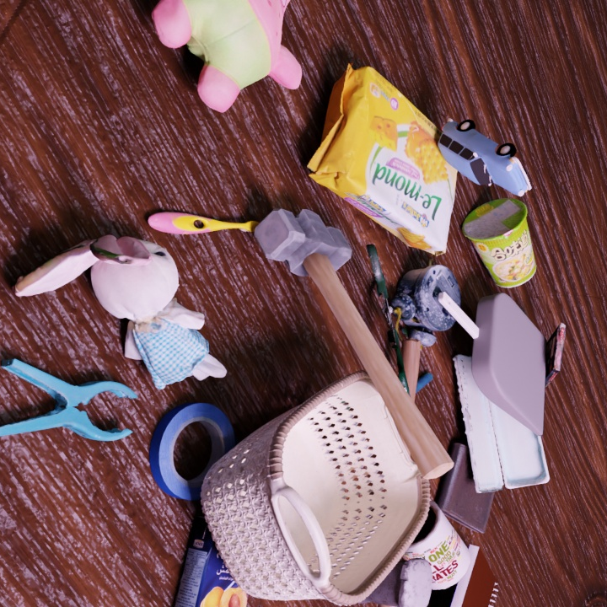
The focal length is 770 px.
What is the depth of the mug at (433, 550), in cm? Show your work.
Opposite edges: (434, 502), (438, 590)
Actual span ≈ 11.4 cm
Apparent span = √((438 - 434)² + (590 - 502)²) = 88 px
Depth = focal length × actual span / apparent span = 770 × 11.4 / 88 = 99.8 cm
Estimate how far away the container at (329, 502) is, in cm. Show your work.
Opposite edges: (226, 564), (409, 455)
Actual span ≈ 21.4 cm
Apparent span = √((409 - 226)² + (564 - 455)²) = 213 px
Depth = focal length × actual span / apparent span = 770 × 21.4 / 213 = 77.4 cm
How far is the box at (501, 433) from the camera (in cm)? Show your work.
Opposite edges: (469, 356), (493, 492)
Actual span ≈ 19.9 cm
Apparent span = √((493 - 469)² + (492 - 356)²) = 138 px
Depth = focal length × actual span / apparent span = 770 × 19.9 / 138 = 111.0 cm
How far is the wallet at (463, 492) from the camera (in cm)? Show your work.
Opposite edges: (467, 447), (447, 516)
Actual span ≈ 10.3 cm
Apparent span = √((467 - 447)² + (516 - 447)²) = 72 px
Depth = focal length × actual span / apparent span = 770 × 10.3 / 72 = 110.2 cm
